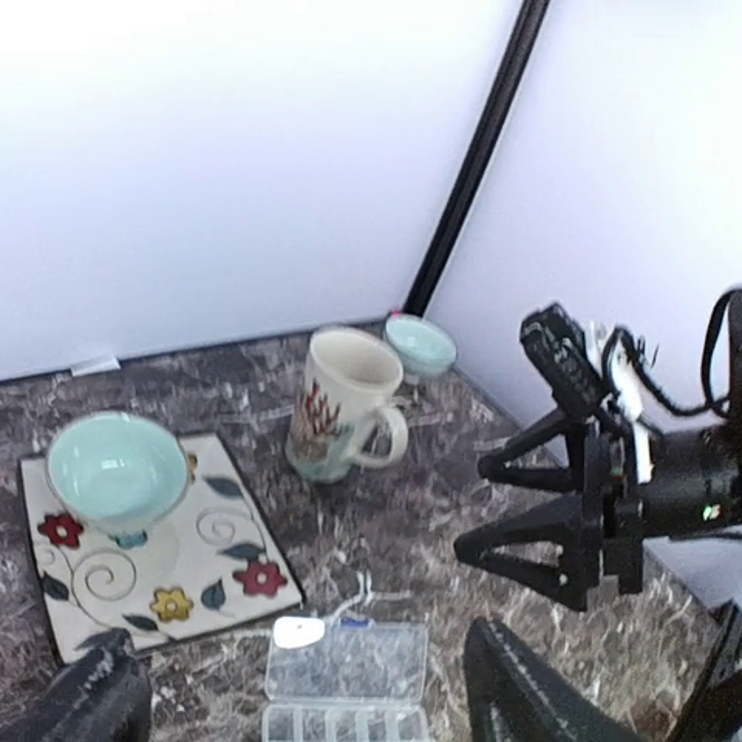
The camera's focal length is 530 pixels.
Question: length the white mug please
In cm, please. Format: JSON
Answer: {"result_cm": 15.1}

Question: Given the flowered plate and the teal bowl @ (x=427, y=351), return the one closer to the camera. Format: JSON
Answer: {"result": "flowered plate"}

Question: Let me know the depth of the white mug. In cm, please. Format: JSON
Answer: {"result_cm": 47.1}

